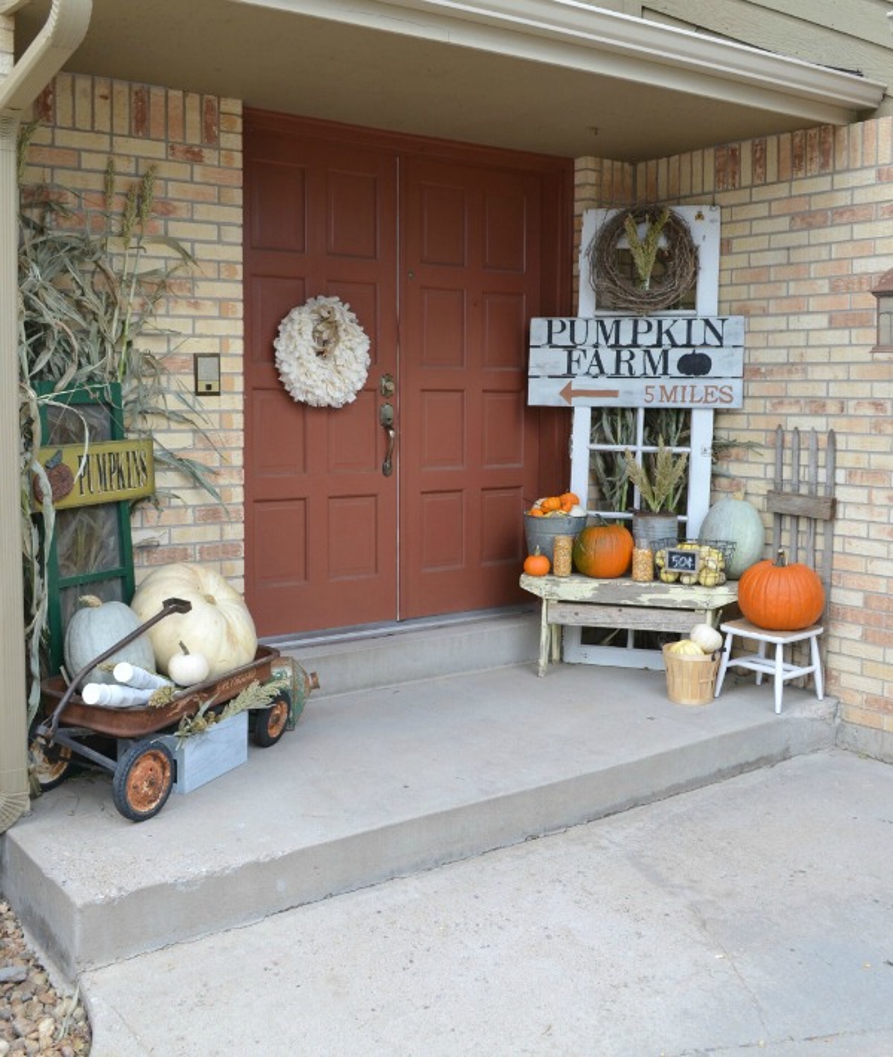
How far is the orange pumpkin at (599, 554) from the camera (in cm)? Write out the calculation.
Opposite edges: (573, 551), (632, 551)
Actual size ≈ 27.9 cm
Size in pixels = 632 − 573 = 59 px
Focal length ≈ 1170 px
Depth = focal length × actual size ÷ size in pixels = 1170 × 27.9 ÷ 59 = 553.3 cm
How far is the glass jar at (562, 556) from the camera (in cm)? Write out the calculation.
Opposite edges: (563, 535), (561, 577)
Actual size ≈ 19.6 cm
Size in pixels = √((563 − 561)² + (577 − 535)²) = 42 px
Depth = focal length × actual size ÷ size in pixels = 1170 × 19.6 ÷ 42 = 546.0 cm
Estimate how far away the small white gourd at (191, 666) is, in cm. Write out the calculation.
Opposite edges: (169, 659), (207, 678)
Actual size ≈ 13.7 cm
Size in pixels = √((207 − 169)² + (678 − 659)²) = 42 px
Depth = focal length × actual size ÷ size in pixels = 1170 × 13.7 ÷ 42 = 381.6 cm
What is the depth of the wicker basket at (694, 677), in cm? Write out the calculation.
Opposite edges: (689, 640), (689, 705)
Actual size ≈ 28.1 cm
Size in pixels = 705 − 640 = 65 px
Depth = focal length × actual size ÷ size in pixels = 1170 × 28.1 ÷ 65 = 505.8 cm
